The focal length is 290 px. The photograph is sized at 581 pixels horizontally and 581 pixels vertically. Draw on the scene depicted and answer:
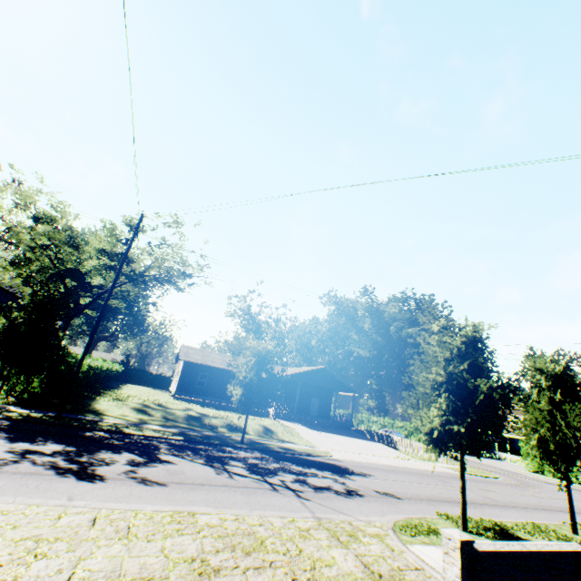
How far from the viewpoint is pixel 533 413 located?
482 inches

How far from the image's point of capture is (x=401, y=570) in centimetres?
612

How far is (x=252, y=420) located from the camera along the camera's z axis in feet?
81.5

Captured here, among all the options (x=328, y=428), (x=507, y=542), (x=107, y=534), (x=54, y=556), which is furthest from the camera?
(x=328, y=428)

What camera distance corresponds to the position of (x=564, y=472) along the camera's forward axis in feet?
38.7

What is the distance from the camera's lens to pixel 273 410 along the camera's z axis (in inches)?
1227

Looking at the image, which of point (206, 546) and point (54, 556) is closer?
point (54, 556)

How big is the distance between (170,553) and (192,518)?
1.54 meters

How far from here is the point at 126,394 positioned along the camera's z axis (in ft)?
87.7

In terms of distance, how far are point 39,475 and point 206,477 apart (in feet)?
15.1

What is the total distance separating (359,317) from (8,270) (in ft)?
237

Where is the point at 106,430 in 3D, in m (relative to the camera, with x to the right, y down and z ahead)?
(-8.86, 6.76, 14.01)

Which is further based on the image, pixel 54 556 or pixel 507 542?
pixel 507 542

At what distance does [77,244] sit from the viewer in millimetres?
19094

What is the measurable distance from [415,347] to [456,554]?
71837 millimetres

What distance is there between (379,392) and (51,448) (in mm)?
77683

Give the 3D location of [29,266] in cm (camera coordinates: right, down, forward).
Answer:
(-1821, -168, 2027)

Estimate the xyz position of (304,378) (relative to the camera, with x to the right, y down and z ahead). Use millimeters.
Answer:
(1626, 10121, 33562)

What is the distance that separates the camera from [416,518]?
9422 millimetres

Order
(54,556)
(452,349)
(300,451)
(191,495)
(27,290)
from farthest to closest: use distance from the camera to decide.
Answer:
1. (27,290)
2. (300,451)
3. (452,349)
4. (191,495)
5. (54,556)

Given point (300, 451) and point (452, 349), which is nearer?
point (452, 349)

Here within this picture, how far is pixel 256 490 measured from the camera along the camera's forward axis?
374 inches

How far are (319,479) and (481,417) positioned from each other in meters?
6.97
